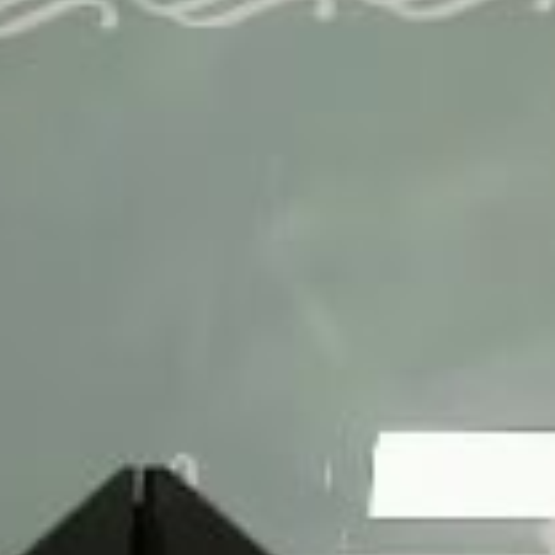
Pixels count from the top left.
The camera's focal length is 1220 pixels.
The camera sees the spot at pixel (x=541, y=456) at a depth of 0.276 metres.
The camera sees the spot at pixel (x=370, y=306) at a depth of 0.259 metres.
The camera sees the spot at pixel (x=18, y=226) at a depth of 0.245 metres.
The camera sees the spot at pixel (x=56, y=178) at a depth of 0.242 metres.
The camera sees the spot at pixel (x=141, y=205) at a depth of 0.246 metres.
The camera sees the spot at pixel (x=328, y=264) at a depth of 0.254 metres.
